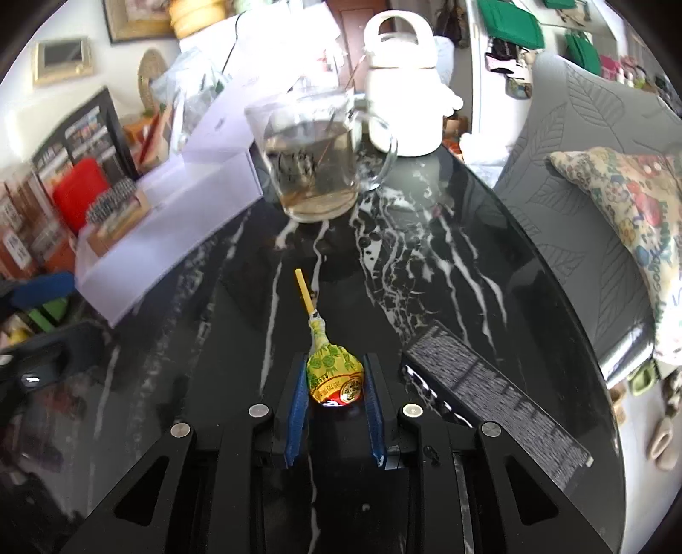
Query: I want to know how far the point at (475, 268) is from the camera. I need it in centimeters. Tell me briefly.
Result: Estimated at 16.7 cm.
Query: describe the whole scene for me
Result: a two-fingered gripper is reaching over a shiny black marbled table, with a wrapped lollipop between its fingers. behind it are a clear mug with some liquid, a white jug and a pale box, with more clutter on the left. a grey chair with a floral cushion sits off to the right.
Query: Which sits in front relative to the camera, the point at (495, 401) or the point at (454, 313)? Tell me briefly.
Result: The point at (495, 401) sits closer.
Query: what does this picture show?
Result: a gripper positioned around a wrapped lollipop on a black marble-look table in a cluttered room.
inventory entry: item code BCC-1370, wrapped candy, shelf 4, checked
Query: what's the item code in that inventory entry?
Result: BCC-1370
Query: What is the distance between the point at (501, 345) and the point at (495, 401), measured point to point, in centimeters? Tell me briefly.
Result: Somewhere around 4.7 cm.
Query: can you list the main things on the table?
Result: lollipop, glass mug, white jug, open box, dark printed packet
